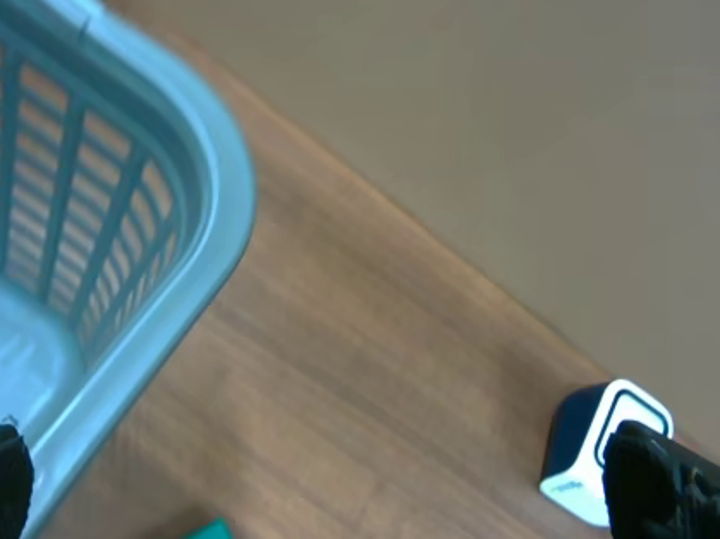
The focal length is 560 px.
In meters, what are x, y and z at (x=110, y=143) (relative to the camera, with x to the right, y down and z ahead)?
(-0.118, -0.060, 0.253)

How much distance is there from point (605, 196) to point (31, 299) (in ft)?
1.651

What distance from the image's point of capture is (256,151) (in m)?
0.603

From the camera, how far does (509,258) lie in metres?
0.649

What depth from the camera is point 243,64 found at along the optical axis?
0.616 metres

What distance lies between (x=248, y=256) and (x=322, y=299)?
0.279ft

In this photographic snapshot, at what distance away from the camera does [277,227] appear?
570mm

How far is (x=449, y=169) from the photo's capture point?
0.598 metres

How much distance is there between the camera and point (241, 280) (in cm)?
52.3

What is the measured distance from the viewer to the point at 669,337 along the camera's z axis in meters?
0.630

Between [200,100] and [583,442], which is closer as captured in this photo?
[200,100]

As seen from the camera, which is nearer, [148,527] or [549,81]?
[148,527]

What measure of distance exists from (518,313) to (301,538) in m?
0.371

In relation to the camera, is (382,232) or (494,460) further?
(382,232)

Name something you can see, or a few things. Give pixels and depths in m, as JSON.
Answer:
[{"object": "basket", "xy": [164, 172], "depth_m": 0.235}]

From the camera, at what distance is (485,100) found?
0.525 m

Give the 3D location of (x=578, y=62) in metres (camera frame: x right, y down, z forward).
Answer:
(0.178, -0.170, 0.464)

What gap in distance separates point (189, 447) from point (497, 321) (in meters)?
0.379
